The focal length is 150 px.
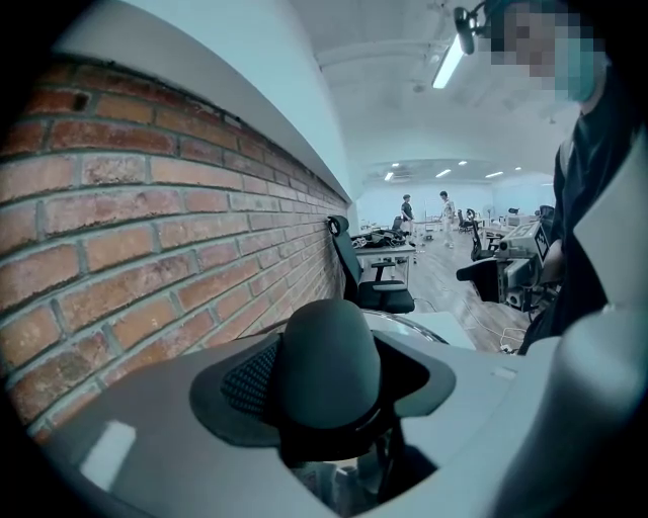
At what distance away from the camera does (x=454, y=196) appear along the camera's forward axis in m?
4.852

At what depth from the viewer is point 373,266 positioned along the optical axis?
146.7 centimetres

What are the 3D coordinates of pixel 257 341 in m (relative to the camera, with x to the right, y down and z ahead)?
(-0.043, 0.055, 0.089)

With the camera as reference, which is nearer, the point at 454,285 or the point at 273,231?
the point at 273,231

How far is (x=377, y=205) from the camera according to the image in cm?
603.9

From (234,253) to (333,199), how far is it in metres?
1.432

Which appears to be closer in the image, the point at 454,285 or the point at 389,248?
the point at 389,248

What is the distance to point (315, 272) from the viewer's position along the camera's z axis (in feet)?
2.897

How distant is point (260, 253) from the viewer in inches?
17.09

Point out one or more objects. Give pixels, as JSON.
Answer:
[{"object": "lid knob", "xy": [329, 359]}]

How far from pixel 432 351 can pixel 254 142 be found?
2.019 ft

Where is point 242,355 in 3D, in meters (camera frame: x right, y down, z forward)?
(-0.045, 0.054, 0.071)

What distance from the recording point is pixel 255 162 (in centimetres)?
41.6

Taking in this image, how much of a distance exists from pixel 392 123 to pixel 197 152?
3.277m

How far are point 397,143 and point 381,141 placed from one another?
29.8cm

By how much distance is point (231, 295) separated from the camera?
31.8 centimetres

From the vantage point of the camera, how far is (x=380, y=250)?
1565 millimetres

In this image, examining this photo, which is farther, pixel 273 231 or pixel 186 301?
pixel 273 231
